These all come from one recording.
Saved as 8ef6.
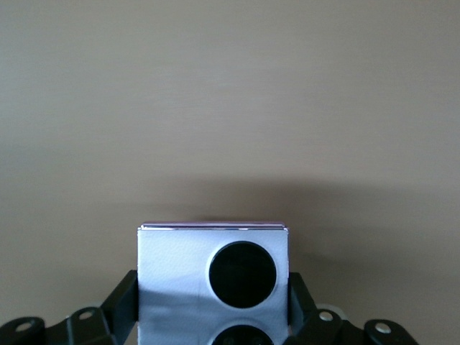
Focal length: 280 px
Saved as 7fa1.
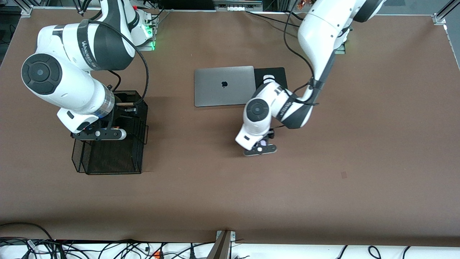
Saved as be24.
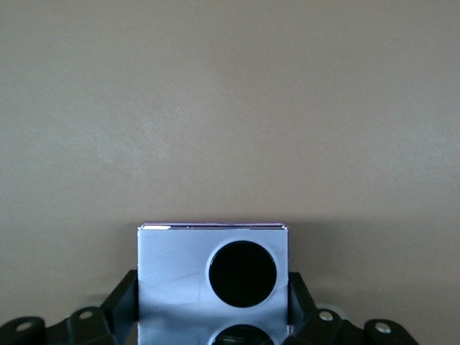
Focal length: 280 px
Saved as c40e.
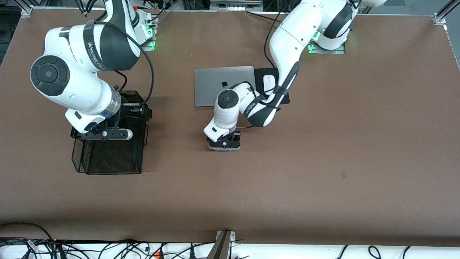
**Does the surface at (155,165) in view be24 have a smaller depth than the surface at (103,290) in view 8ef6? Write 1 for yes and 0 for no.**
1

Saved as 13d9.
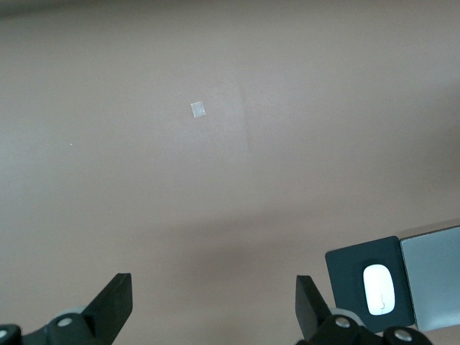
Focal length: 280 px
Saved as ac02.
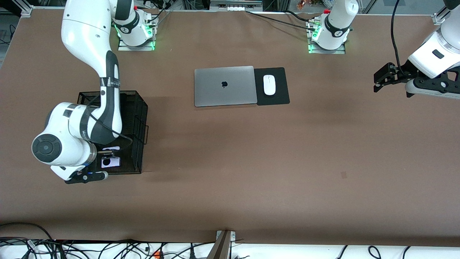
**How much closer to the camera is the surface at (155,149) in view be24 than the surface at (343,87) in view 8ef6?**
3.6 centimetres

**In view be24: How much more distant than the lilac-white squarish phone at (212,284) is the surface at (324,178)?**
roughly 3.8 centimetres

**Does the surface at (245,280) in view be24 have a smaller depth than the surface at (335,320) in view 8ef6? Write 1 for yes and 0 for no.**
0

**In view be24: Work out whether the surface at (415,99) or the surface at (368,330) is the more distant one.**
the surface at (415,99)

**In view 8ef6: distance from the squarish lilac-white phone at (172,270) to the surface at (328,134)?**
roughly 14.0 centimetres

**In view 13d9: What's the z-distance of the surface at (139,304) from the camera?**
roughly 61.5 centimetres

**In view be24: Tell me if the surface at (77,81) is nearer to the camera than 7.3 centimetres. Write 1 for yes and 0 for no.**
0

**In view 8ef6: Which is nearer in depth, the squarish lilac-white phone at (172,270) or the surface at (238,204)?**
the squarish lilac-white phone at (172,270)

